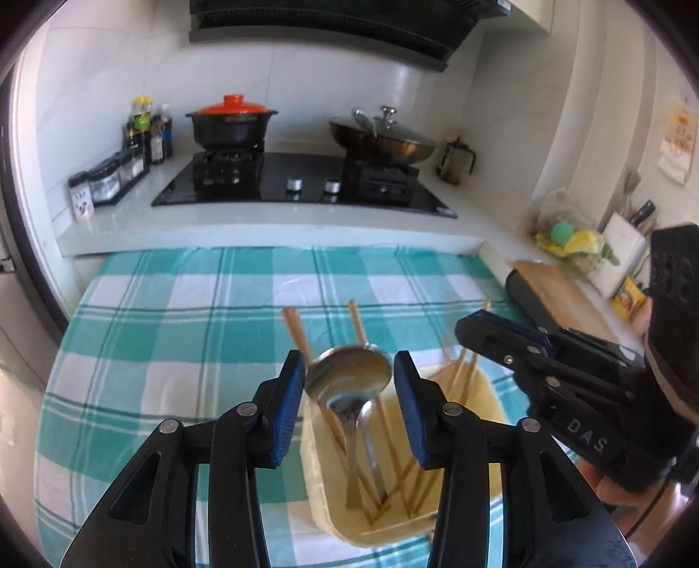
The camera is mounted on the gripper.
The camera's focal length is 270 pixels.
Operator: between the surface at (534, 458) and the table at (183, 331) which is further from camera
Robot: The table at (183, 331).
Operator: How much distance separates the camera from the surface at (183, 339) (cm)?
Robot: 31.7 cm.
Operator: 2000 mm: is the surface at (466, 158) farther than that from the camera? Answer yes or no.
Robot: No.
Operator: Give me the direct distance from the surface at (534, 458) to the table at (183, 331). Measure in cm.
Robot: 39.4 cm.
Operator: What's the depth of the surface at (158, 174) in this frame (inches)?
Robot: 23.4 in.
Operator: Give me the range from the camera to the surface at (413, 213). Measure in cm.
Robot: 62.4 cm.
